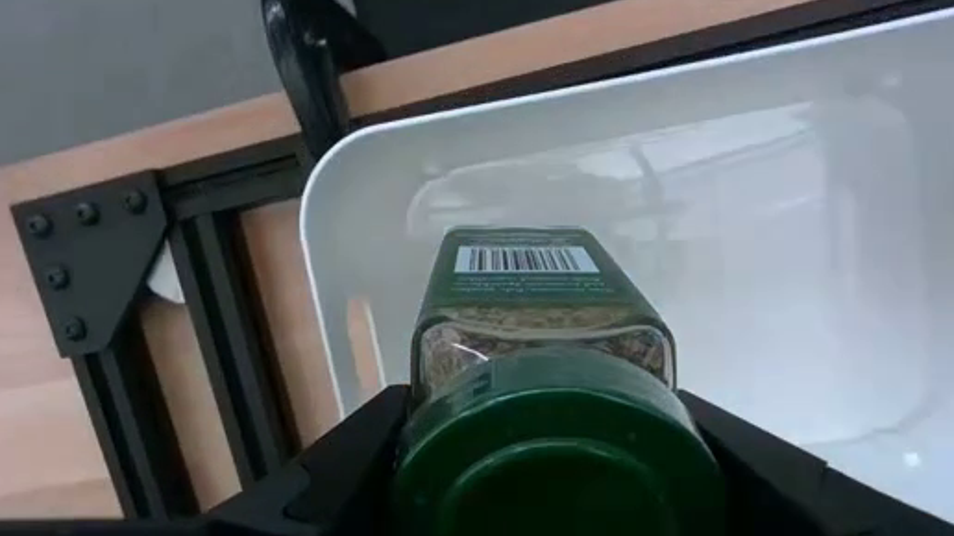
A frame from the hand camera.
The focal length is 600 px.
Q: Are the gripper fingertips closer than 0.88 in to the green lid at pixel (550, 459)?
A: No.
